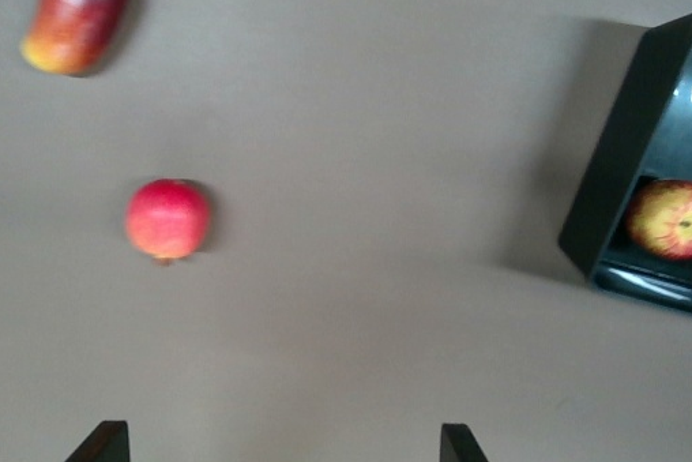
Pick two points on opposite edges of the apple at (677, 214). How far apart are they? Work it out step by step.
Real size: about 7.0 cm
Edges: (664, 256), (689, 181)
Size in the image = sqrt((689 - 664)^2 + (256 - 181)^2) = 79 px
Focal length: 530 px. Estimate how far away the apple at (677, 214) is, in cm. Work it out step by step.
Distance = focal length * real size / size in the image = 530 * 7.0 / 79 = 47.0 cm
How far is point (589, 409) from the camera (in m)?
0.61
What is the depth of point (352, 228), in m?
0.56
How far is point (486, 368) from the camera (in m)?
0.60
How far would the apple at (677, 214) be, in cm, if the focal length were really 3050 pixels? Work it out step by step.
Distance = focal length * real size / size in the image = 3050 * 7.0 / 79 = 270.3 cm
